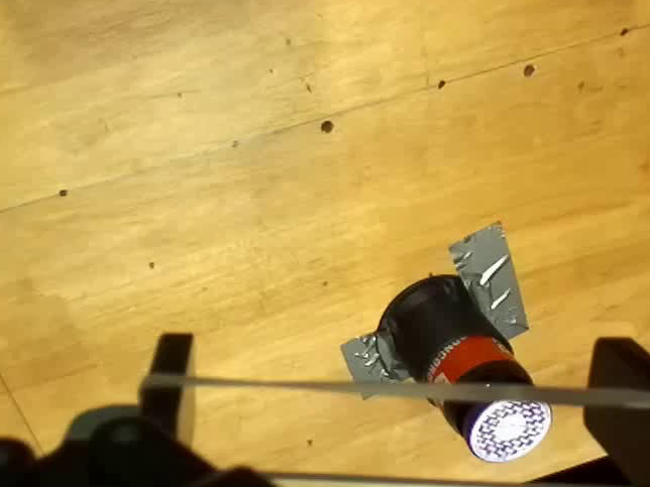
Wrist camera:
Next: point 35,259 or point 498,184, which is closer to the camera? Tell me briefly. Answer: Point 35,259 is nearer the lens.
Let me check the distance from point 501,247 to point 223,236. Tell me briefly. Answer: Around 24.3 cm.
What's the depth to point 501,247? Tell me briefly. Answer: Roughly 65.6 cm.
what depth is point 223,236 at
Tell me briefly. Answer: Its depth is about 57.9 cm.
